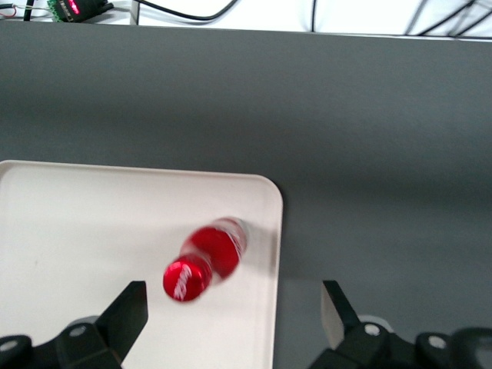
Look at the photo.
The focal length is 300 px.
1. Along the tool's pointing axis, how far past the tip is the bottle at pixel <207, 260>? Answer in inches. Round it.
3 inches
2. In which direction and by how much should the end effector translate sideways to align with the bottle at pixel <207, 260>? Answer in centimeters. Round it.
Left 2 centimeters
